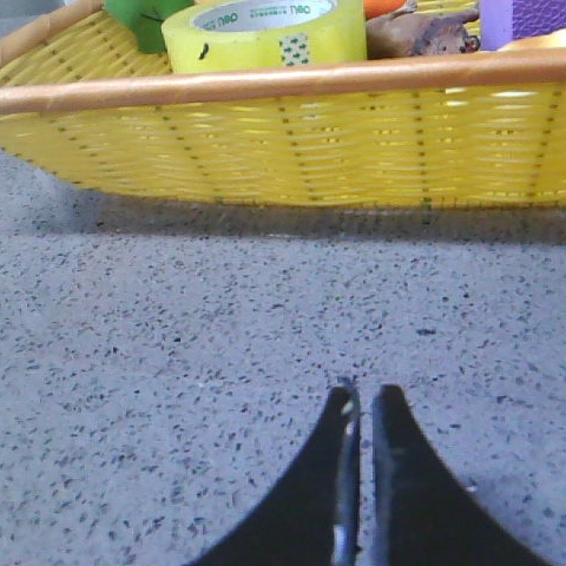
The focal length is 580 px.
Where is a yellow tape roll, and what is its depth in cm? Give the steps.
Location: (244, 34)
Edge pixels: (165, 40), (364, 25)
Apparent span = sqrt((364 - 165)**2 + (40 - 25)**2) = 200 px
Real span ~ 10.5 cm
Distance from the camera = focal length * real span / apparent span = 580 * 10.5 / 200 = 30.4 cm
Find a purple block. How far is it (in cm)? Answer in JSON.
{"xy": [509, 20], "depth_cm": 30.1}
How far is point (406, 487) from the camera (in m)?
0.078
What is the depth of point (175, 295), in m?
0.219
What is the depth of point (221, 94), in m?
0.189
